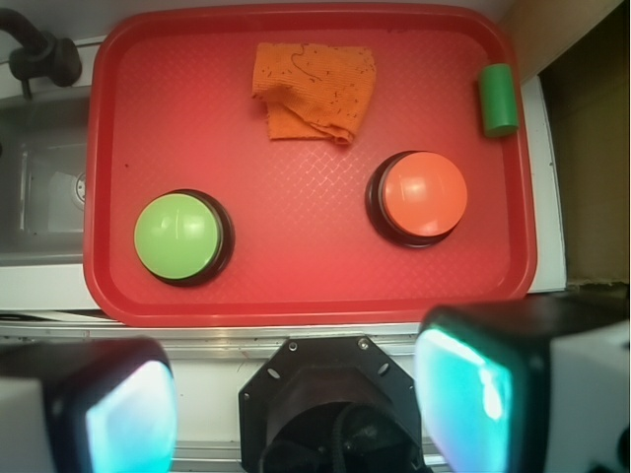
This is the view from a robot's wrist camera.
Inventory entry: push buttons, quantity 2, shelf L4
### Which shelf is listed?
Shelf L4

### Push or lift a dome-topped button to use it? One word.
Push

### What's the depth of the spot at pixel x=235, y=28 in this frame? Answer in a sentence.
From where the picture was taken, the spot at pixel x=235, y=28 is about 301 mm away.

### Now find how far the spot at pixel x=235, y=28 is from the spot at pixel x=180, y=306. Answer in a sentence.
From the spot at pixel x=180, y=306 to the spot at pixel x=235, y=28 it is 266 mm.

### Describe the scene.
A red tray holds a folded orange cloth, a green cylinder and two round buttons, one light green and one orange-red, on dark bases. A grey sink with a dark faucet is at the left and a cardboard surface is at the right. Parts of the gripper, with glowing blue-green areas, show along the bottom edge.

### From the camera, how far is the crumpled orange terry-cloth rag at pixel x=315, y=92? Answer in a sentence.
The crumpled orange terry-cloth rag at pixel x=315, y=92 has a depth from the camera of 276 mm.

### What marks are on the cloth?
The cloth has small dark specks scattered over it.

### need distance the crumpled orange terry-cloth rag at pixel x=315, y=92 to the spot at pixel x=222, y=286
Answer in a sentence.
Measured in 3D, the distance from the crumpled orange terry-cloth rag at pixel x=315, y=92 to the spot at pixel x=222, y=286 is 188 mm.

